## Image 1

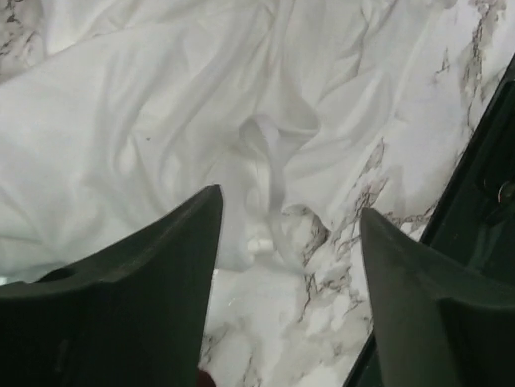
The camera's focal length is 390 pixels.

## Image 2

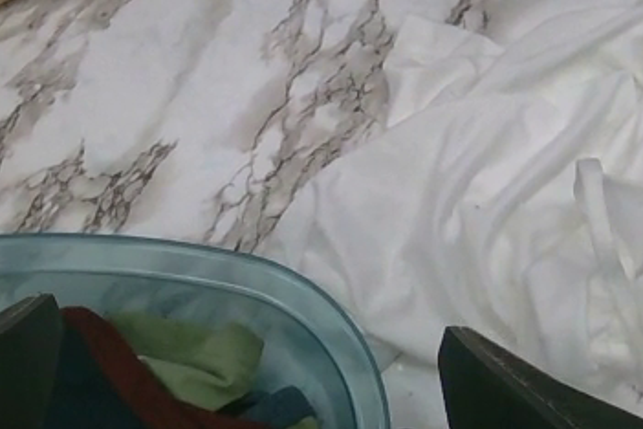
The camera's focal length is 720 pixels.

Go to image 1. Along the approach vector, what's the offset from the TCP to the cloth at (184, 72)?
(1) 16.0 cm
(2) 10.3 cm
(2) 10.3 cm
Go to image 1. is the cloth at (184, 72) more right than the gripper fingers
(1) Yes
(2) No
(2) No
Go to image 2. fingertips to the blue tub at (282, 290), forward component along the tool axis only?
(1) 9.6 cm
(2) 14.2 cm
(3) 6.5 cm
(1) 9.6 cm
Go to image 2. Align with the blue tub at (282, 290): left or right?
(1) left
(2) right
(2) right
